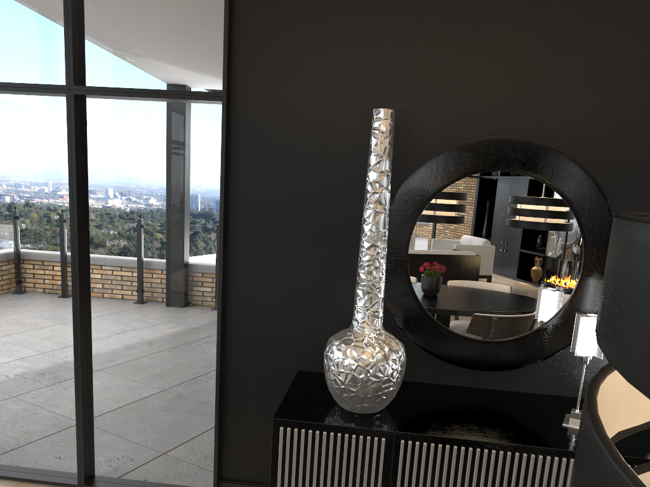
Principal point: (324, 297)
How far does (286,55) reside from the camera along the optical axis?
2.50m

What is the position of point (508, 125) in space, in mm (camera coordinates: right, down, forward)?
(803, -752, 2450)

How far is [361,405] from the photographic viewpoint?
2.25 meters

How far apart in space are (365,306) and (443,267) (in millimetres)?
540

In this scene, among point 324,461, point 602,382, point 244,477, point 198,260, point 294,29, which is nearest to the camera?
point 602,382

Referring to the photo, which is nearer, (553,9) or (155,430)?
(553,9)

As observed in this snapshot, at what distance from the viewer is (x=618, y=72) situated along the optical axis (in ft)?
7.74

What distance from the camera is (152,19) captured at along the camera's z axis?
2.54 metres

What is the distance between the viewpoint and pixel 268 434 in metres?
2.87

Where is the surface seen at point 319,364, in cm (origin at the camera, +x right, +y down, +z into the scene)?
(-3, 33, 276)

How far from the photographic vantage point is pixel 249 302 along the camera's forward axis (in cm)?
275

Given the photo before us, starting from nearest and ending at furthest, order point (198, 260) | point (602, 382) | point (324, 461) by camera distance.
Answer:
1. point (602, 382)
2. point (324, 461)
3. point (198, 260)

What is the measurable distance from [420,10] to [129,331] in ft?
6.66

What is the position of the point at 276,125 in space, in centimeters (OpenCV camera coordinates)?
(-22, -79, 257)

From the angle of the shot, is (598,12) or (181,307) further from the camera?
(181,307)

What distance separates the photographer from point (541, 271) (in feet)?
8.32

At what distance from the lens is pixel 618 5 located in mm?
2312

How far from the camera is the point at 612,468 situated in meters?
0.23

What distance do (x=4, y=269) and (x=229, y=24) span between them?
5.43ft

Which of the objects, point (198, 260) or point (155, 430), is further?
point (155, 430)

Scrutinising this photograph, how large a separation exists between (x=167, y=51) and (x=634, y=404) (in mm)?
2634

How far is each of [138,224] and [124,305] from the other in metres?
0.41

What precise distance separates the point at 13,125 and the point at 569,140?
2.58 meters
